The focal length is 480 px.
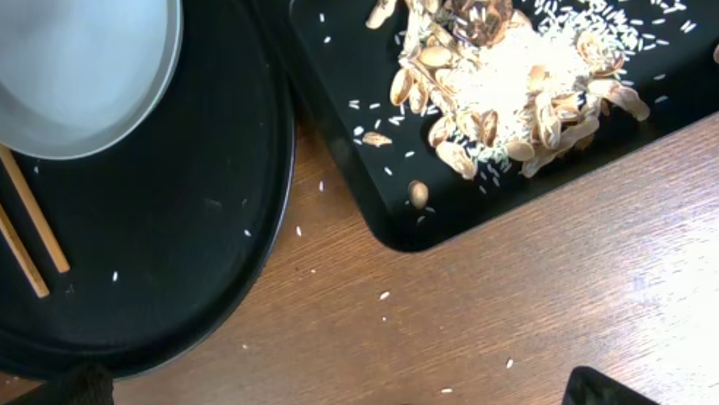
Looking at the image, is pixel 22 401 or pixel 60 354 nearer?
pixel 22 401

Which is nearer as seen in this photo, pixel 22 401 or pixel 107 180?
pixel 22 401

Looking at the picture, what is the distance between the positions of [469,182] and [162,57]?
21.7 centimetres

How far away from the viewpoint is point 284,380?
0.33 meters

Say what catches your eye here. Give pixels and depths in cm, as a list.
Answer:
- black tray [339, 70]: 30.3 cm

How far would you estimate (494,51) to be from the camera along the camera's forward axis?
28.3 cm

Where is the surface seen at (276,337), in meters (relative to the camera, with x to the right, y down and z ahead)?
(-0.058, 0.095, 0.329)

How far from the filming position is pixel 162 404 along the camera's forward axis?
0.35m

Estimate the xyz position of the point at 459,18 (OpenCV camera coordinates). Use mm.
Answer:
(56, -103, 271)

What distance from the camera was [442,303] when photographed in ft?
1.03

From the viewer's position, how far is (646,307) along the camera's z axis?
0.30 metres

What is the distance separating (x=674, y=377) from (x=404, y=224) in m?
0.19

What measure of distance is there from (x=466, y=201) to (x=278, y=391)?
18.7 cm

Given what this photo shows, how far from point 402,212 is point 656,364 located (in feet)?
0.60

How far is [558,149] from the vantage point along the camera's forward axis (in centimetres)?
28.6

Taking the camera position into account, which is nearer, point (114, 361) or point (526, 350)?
point (526, 350)

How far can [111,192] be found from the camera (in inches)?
12.95

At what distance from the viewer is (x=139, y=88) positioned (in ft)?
1.04
